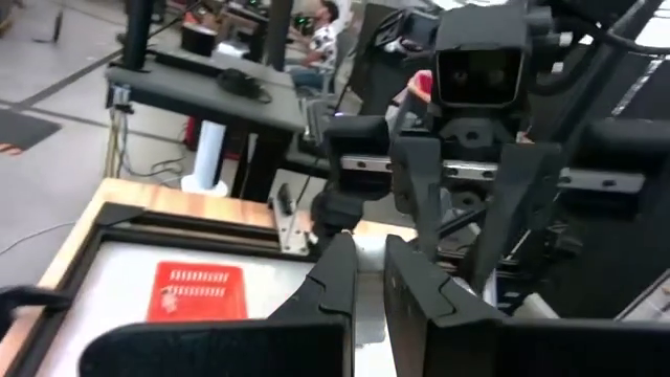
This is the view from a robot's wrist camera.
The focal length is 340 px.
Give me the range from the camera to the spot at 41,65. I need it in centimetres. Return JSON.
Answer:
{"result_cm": 283.5}
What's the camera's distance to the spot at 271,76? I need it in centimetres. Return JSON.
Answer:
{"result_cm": 119.5}
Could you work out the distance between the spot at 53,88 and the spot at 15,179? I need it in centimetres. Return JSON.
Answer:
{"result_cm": 129.6}
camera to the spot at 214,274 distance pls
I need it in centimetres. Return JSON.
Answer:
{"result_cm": 48.2}
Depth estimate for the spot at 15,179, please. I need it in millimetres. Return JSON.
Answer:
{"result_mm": 1713}
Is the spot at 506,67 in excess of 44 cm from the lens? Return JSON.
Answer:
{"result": false}
